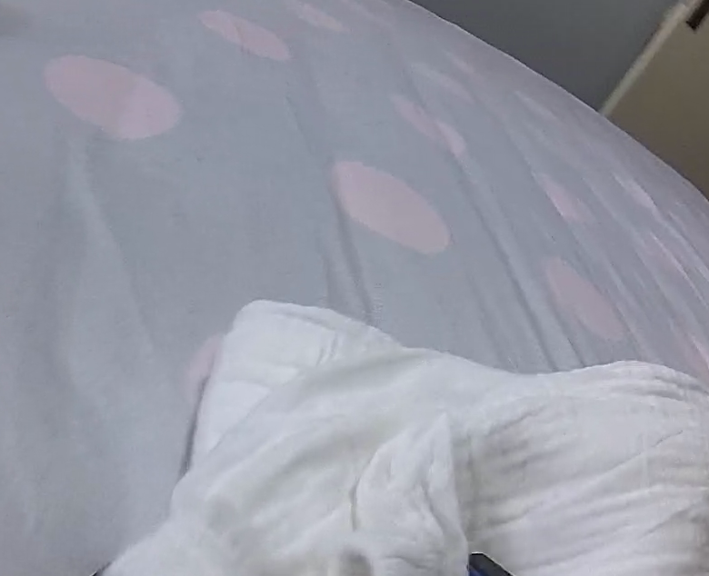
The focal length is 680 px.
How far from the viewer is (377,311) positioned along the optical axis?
27.6cm

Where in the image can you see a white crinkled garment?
(486, 463)

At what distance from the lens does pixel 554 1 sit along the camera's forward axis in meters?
1.886

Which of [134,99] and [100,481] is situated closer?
[100,481]

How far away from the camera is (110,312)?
0.657 feet

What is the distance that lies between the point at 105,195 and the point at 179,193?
0.111ft

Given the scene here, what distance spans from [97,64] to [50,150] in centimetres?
10.2

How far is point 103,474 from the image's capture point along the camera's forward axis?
0.156 metres

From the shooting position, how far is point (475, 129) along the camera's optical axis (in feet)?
1.969

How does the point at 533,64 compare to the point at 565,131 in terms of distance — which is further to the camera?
the point at 533,64

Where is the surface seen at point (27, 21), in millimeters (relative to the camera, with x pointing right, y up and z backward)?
(-178, 158, -333)

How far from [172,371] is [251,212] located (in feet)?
0.352

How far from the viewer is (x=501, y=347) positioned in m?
0.310

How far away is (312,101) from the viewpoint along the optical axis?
43.0 centimetres

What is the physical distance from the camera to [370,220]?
1.105ft

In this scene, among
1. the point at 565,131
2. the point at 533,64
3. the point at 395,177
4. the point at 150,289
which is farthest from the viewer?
the point at 533,64

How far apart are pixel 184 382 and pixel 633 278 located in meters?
0.439

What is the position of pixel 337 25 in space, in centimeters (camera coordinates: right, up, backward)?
(-1.4, 26.6, -65.2)
